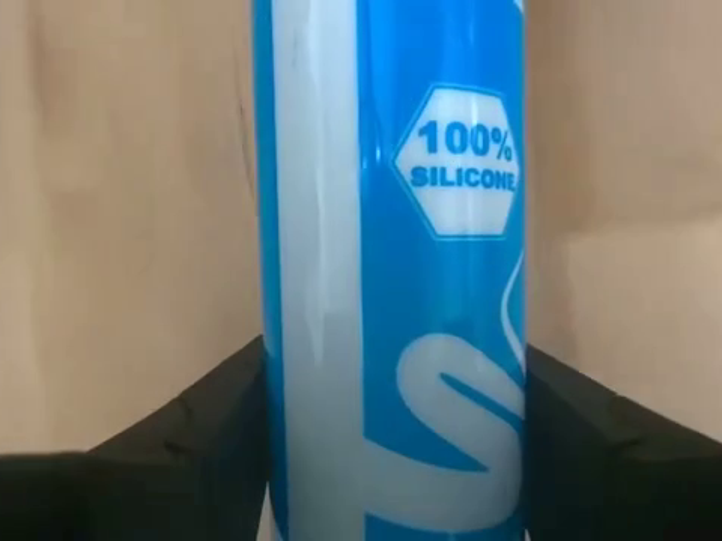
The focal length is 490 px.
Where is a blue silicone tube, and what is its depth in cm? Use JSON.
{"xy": [393, 226], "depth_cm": 7.0}
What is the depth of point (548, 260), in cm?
13.0
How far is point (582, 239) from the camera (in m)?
0.129
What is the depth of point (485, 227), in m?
0.072
